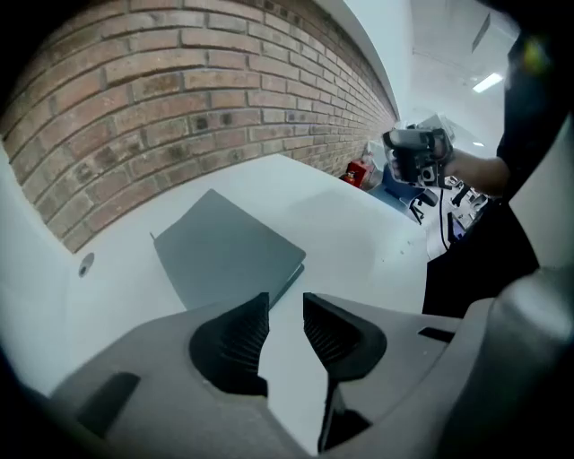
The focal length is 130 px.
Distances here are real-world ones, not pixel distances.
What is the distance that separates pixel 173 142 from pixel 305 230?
1.279 ft

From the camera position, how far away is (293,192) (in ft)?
1.095

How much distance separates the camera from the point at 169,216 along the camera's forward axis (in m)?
0.239

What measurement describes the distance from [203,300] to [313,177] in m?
0.402

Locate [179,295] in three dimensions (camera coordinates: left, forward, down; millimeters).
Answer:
(143, 142, 92)

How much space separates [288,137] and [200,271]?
0.597 m

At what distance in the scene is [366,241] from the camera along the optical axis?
9.44 inches

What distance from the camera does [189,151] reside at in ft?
0.970

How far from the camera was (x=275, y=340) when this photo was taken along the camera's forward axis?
0.127 meters

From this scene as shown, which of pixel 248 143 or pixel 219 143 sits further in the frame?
pixel 248 143

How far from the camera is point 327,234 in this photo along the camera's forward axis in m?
0.245

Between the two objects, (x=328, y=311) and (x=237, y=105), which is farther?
(x=237, y=105)

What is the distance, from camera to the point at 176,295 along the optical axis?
14.1cm

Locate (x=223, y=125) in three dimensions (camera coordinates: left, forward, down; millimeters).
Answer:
(184, 322, -298)

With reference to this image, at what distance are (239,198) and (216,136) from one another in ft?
0.730

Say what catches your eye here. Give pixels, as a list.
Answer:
- notebook (225, 252)

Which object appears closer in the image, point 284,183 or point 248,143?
point 284,183

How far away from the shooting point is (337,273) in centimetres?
19.2
